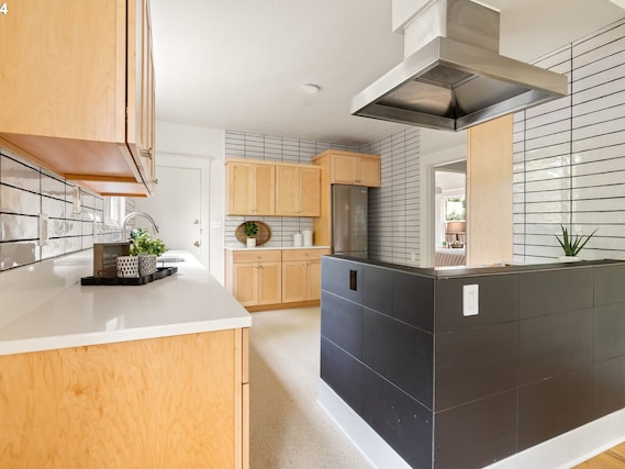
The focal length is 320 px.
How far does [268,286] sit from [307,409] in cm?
244

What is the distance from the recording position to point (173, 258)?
2772 millimetres

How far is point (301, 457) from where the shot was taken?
1.58m

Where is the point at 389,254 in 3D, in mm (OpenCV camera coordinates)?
(1154, 296, 4840)

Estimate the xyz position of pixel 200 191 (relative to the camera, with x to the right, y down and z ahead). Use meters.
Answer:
(-1.61, -0.61, 4.56)

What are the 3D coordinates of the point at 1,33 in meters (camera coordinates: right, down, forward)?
(-0.74, -0.48, 0.75)

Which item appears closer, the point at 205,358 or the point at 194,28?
the point at 205,358

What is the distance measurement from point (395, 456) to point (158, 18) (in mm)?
2851

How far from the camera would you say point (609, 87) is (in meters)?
1.86

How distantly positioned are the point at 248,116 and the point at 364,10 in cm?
226

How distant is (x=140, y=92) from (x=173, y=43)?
5.86 feet

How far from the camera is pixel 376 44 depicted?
2451mm

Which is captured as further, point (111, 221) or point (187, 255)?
point (187, 255)

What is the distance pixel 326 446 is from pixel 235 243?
3.42m

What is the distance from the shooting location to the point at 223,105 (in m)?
3.68

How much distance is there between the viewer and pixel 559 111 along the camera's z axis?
2085 mm

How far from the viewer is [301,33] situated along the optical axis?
2311 millimetres

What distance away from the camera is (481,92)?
1.68 m

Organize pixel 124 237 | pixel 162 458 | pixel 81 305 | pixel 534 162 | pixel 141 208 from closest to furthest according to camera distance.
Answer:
pixel 162 458, pixel 81 305, pixel 534 162, pixel 124 237, pixel 141 208

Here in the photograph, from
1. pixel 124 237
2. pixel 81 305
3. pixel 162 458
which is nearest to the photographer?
pixel 162 458

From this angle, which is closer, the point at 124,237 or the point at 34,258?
the point at 34,258

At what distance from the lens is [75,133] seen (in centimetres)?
81

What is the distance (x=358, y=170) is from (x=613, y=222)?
3285mm
